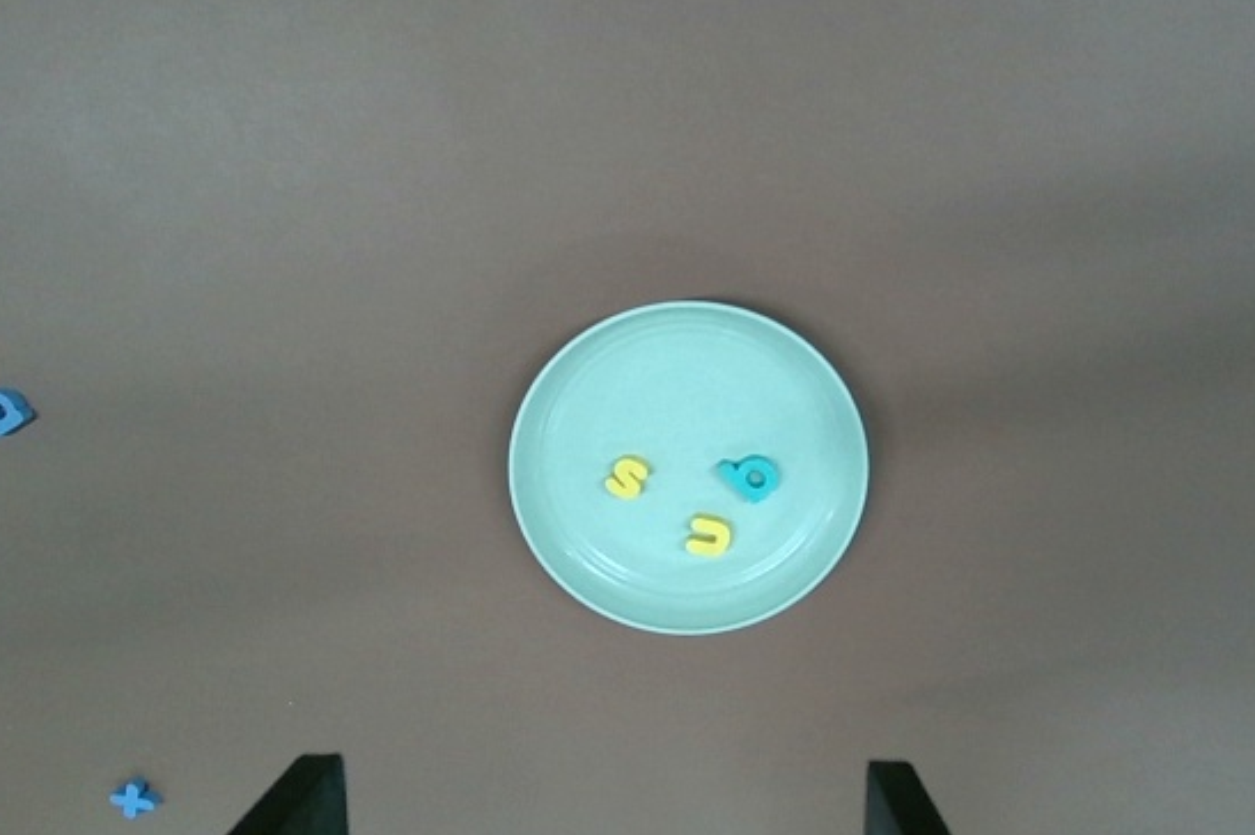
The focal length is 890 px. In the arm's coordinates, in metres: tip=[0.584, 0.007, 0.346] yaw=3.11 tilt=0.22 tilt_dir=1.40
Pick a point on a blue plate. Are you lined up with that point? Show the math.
Blue plate: pixel (691, 391)
Going straight down, the gripper lands at: (666, 360)
Gap right in the image ≈ 0.014 m
Gap up in the image ≈ -0.019 m
Image right, in the arm's axes = (cos(yaw), sin(yaw)) = (cos(3.11), sin(3.11)) = (-1.000, 0.032)
Image up, in the arm's axes = (-sin(yaw), cos(yaw)) = (-0.032, -1.000)
Move = gap right * image right + gap up * image up = 0.014 * (-1.000, 0.032) + (-0.019) * (-0.032, -1.000) = (-0.013, 0.019) m
Goal = tip + move = (0.584, 0.007) + (-0.013, 0.019) = (0.571, 0.026) m
Length of the move = sqrt((-0.013)^2 + 0.019^2) = 0.023 m
Lined up (within 0.02 m)? 0.023 >= 0.02, so no
